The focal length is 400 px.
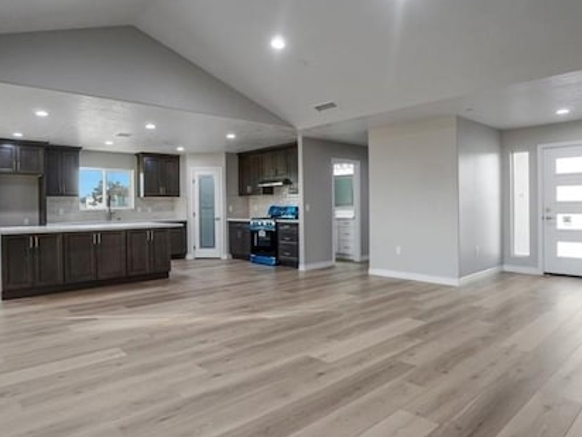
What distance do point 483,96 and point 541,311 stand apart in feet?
7.96

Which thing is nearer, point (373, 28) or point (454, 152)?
point (373, 28)

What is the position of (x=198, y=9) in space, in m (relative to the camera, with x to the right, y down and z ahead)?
(-0.99, -2.21, 4.19)

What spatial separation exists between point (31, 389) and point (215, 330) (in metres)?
1.58

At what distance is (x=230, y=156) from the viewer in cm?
910

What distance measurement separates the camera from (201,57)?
5.02 meters

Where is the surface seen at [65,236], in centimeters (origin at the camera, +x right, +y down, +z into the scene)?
(-311, 25, 527)

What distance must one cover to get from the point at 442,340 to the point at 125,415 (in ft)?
8.42

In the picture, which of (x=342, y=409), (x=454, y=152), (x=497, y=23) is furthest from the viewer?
(x=454, y=152)

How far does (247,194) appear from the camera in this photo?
907 centimetres

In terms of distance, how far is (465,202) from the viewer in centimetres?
593

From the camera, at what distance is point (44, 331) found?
358cm

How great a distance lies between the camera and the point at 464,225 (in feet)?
19.3

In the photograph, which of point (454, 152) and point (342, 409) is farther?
point (454, 152)

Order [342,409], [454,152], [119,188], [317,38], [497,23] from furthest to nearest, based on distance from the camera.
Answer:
1. [119,188]
2. [454,152]
3. [317,38]
4. [497,23]
5. [342,409]

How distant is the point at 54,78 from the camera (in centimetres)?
402

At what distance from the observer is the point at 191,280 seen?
6.22 metres

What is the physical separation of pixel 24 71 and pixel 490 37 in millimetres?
4505

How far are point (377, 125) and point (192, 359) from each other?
4.70 m

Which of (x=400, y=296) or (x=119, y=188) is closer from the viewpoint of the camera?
(x=400, y=296)

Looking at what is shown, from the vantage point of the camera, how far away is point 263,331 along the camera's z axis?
3.66 meters

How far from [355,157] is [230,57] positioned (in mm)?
3914

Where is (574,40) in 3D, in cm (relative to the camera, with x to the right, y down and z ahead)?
(242, -154, 369)
